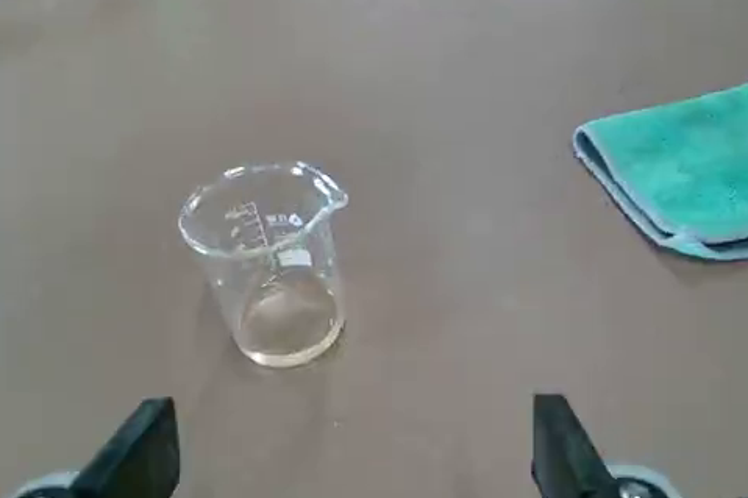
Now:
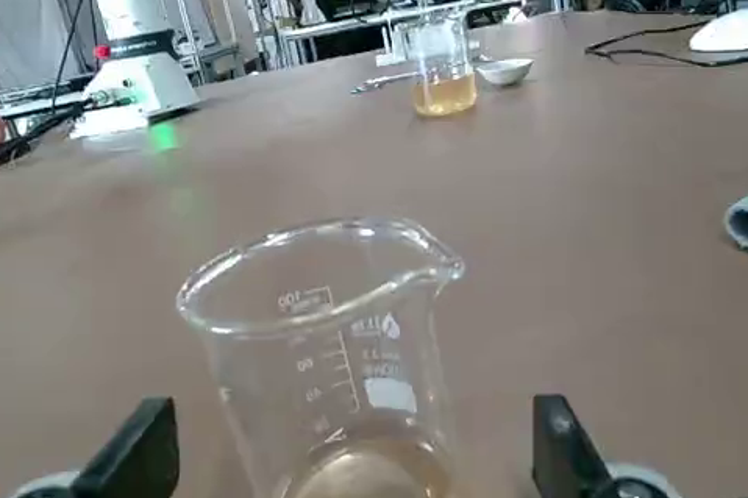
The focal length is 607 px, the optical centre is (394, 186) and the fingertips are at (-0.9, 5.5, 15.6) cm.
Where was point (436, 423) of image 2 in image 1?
[338, 274]
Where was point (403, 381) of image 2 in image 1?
[306, 250]
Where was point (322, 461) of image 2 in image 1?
[263, 294]
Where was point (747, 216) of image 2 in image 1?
[585, 137]
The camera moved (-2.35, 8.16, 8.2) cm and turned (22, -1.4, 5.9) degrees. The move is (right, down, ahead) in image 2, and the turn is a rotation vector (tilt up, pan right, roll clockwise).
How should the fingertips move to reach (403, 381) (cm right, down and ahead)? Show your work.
Same point in image 1: (306, 250)
Lens distortion: small
With the camera's turn undone = (306, 250) rotated by (-22, 1.4, -5.9) degrees = (332, 518)
Disparity in y = 518 − 381 = 137 px
Pixels from centre = 518 − 186 = 332 px
Depth = (focal length × move down − pixels from centre × move ahead) / disparity = (607 × 8.16 − 332 × 8.2) / 137 = (4953.12 − 2722.4) / 137 = 2230.72 / 137 = 16.3 cm
Right of the camera = (x − centre x) × depth / focal length = (403 − 394) × 16.3 / 607 = 0.2 cm
Down from the camera = (y − centre y) × depth / focal length = (381 − 186) × 16.3 / 607 = 5.2 cm
From the fingertips = (right, down, depth) − fingertips = (0.2, 5.2, 16.3) − (-0.9, 5.5, 15.6) = (1.1, -0.3, 0.7) cm
Between the fingers? maybe
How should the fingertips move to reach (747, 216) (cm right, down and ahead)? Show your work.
Same point in image 1: (585, 137)
Lens distortion: small
With the camera's turn undone = (585, 137) rotated by (-22, 1.4, -5.9) degrees = (615, 354)
Disparity in y = 354 − 216 = 138 px
Pixels from centre = 354 − 186 = 168 px
Depth = (focal length × move down − pixels from centre × move ahead) / disparity = (607 × 8.16 − 168 × 8.2) / 138 = (4953.12 − 1377.6) / 138 = 3575.52 / 138 = 25.9 cm
Right of the camera = (x − centre x) × depth / focal length = (747 − 394) × 25.9 / 607 = 15.1 cm
Down from the camera = (y − centre y) × depth / focal length = (216 − 186) × 25.9 / 607 = 1.3 cm
From the fingertips = (right, down, depth) − fingertips = (15.1, 1.3, 25.9) − (-0.9, 5.5, 15.6) = (16.0, -4.2, 10.3) cm
Between the fingers? no
